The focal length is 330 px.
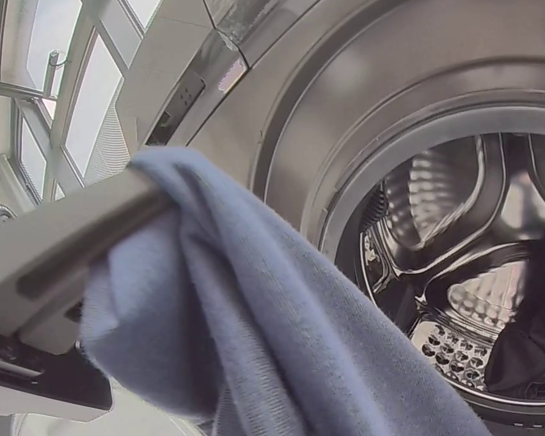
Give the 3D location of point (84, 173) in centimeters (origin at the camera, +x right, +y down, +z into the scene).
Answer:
(-142.4, -40.3, 245.7)

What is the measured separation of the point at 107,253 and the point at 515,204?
0.476 meters

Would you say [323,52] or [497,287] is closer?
[323,52]

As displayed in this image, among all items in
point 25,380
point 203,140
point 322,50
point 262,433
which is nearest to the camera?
point 262,433

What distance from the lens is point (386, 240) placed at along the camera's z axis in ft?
1.843

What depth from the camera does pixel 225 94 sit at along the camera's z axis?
0.271 meters

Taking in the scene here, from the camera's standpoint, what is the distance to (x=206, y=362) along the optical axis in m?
0.078

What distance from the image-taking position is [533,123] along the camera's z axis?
5.72 inches

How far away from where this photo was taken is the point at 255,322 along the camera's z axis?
68 millimetres

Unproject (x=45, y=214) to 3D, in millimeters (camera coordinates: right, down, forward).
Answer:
(-58, -4, 79)

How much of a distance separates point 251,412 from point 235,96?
0.813 feet

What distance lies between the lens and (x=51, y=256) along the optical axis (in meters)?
0.073

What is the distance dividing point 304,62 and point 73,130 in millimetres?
2581

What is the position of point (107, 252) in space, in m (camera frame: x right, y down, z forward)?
(-0.040, 0.006, 0.077)

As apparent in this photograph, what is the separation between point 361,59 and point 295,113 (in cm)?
6.2

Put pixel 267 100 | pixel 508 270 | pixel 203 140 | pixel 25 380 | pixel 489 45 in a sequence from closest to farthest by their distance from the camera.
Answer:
pixel 25 380 → pixel 489 45 → pixel 267 100 → pixel 203 140 → pixel 508 270

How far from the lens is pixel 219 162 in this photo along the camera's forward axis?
1.015ft

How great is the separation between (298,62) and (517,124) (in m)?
0.138

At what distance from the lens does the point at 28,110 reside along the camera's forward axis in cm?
249.7

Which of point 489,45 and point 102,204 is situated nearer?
point 102,204

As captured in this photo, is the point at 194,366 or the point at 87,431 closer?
the point at 194,366

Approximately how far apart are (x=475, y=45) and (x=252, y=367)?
190 millimetres

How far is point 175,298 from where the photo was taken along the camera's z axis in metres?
0.073
